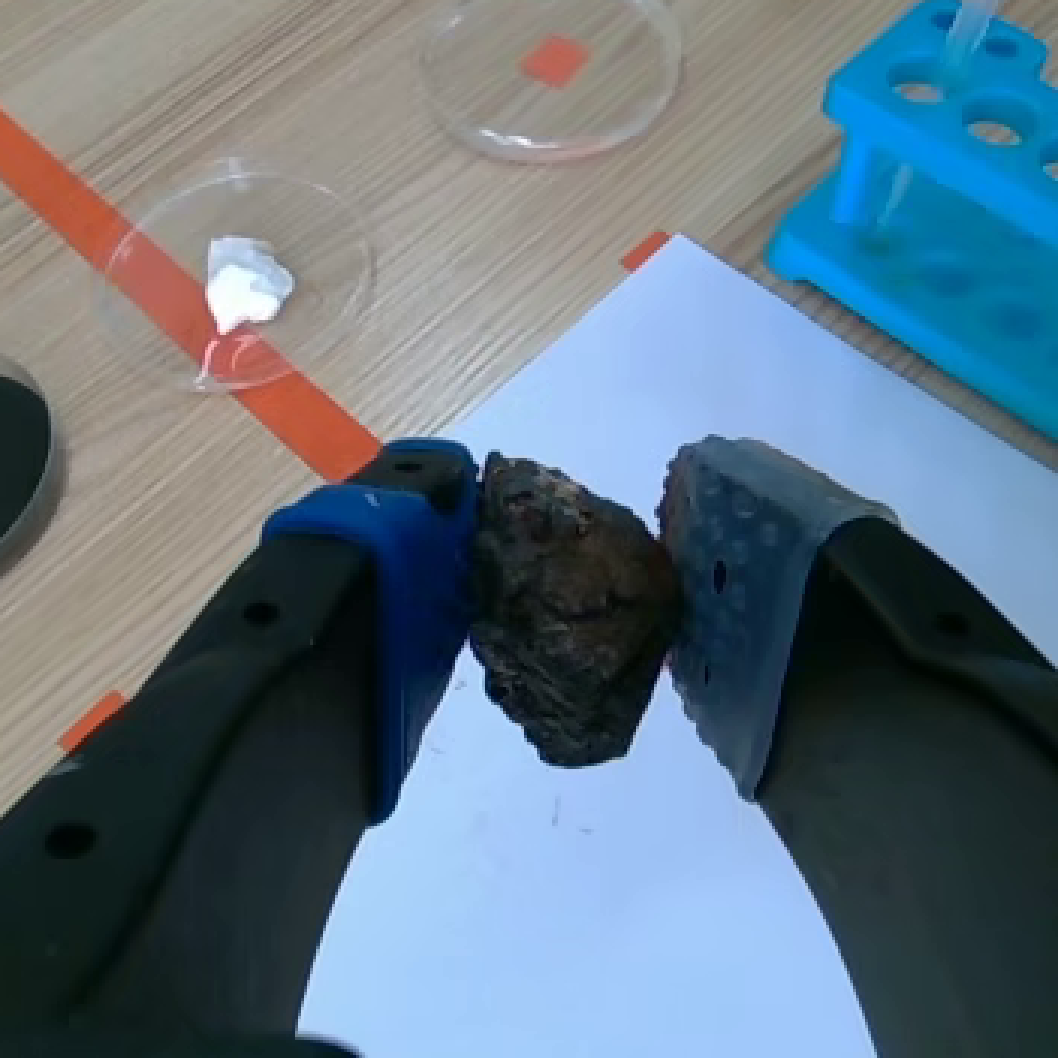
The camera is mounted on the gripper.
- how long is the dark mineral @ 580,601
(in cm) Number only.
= 3.5
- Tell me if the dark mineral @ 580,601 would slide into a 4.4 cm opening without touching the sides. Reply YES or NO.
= YES.
